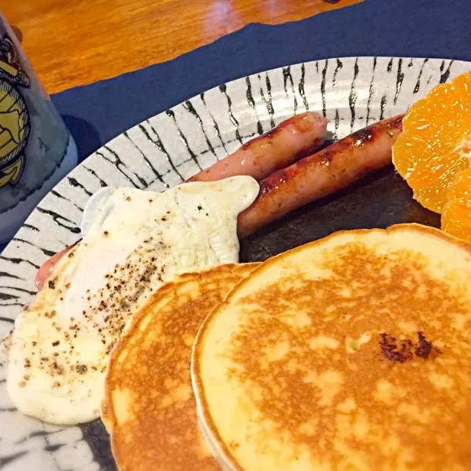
### Depth estimate for the spot at (470, 358), please. [inches] No need to be exact. Answer in JSON.
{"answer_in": 8}

### Taking depth into account, what's the distance between the spot at (220, 410) and the spot at (438, 299) (inches)? No need to be exact. Answer in JSON.
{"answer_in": 3}

### I want to know how far the fried egg is from the camera. [inches] No need to be exact. Answer in JSON.
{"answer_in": 9}

### the camera and the spot at (220, 410) more than 4.3 inches apart? Answer in JSON.
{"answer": true}

### Could you estimate how far the spot at (60, 392) is from the camera (inches)? No need to be exact. Answer in JSON.
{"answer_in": 9}

